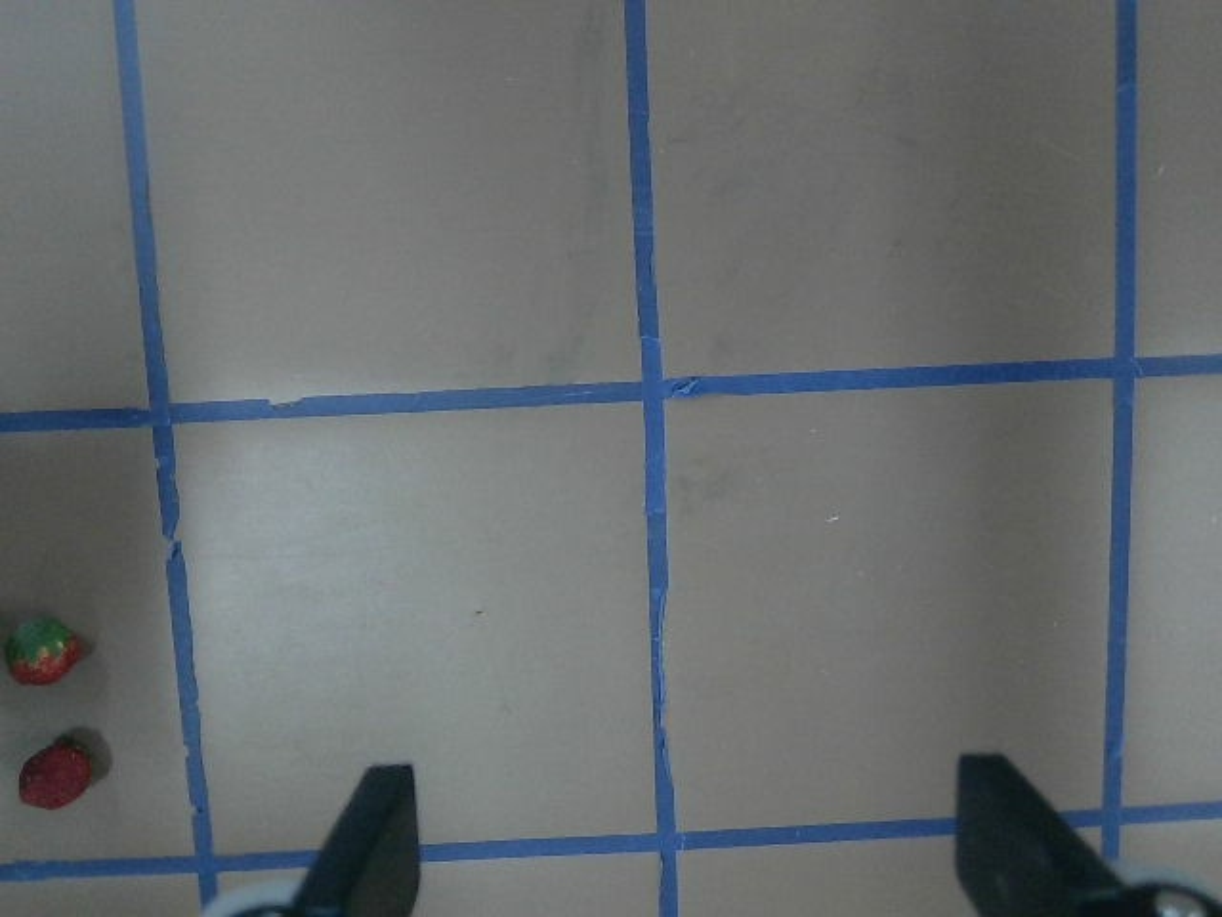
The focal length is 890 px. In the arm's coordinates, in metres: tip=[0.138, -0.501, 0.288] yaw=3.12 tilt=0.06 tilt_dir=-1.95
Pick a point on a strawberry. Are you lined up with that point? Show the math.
Strawberry: at (41, 654)
Spot straight below the gripper: (633, 547)
Error right in the picture ≈ -0.290 m
Error up in the picture ≈ -0.043 m
Picture right, in the arm's axes = (cos(yaw), sin(yaw)) = (cos(3.12), sin(3.12)) = (-1.000, 0.022)
Picture up, in the arm's axes = (-sin(yaw), cos(yaw)) = (-0.022, -1.000)
Move = error right × picture right + error up × picture up = -0.290 × (-1.000, 0.022) + (-0.043) × (-0.022, -1.000) = (0.291, 0.037) m
Goal = tip + move = (0.138, -0.501) + (0.291, 0.037) = (0.429, -0.464) m
Length of the move = √(0.291² + 0.037²) = 0.293 m
Lined up (within 0.02 m)? 0.293 ≥ 0.02, so no
